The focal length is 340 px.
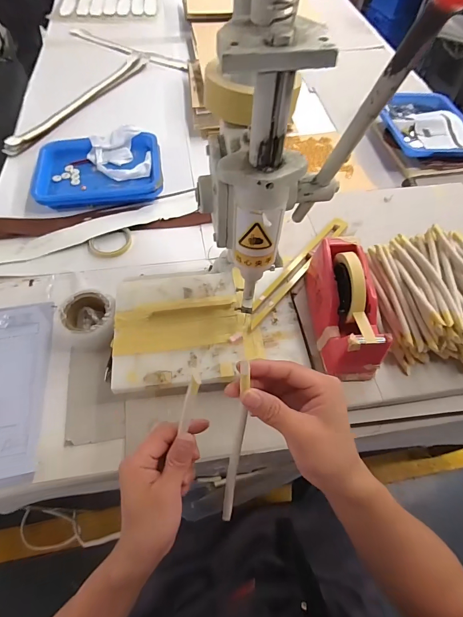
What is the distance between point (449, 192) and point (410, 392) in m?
0.465

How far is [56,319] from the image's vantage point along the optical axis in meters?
0.559

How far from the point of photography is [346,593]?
0.520 metres

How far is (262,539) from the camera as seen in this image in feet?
1.976

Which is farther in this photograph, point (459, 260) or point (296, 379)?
point (459, 260)

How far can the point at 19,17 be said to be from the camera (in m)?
1.585

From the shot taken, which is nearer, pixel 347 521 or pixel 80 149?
pixel 347 521

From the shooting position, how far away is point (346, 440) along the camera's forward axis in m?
0.287

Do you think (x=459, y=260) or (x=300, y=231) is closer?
(x=459, y=260)

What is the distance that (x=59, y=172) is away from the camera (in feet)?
2.669

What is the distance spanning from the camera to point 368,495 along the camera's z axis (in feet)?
0.974

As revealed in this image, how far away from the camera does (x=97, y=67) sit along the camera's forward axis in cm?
106.2

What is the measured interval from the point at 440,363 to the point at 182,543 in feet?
1.674

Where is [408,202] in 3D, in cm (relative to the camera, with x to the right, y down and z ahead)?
(35.8, -21.2, 70.7)

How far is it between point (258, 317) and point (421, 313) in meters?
0.233

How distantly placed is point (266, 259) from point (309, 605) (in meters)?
0.482

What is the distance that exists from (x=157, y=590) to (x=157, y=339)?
401mm

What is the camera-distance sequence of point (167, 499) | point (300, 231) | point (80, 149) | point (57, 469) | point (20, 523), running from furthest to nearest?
point (20, 523) > point (80, 149) > point (300, 231) > point (57, 469) > point (167, 499)

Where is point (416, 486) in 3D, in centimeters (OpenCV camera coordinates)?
(61.3, 59.4, 110.8)

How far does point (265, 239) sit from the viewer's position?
1.263 ft

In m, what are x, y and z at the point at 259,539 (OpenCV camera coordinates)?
(0.051, 0.428, 0.602)

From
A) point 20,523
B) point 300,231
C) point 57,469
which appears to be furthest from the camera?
point 20,523

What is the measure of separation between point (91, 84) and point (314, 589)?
4.306ft
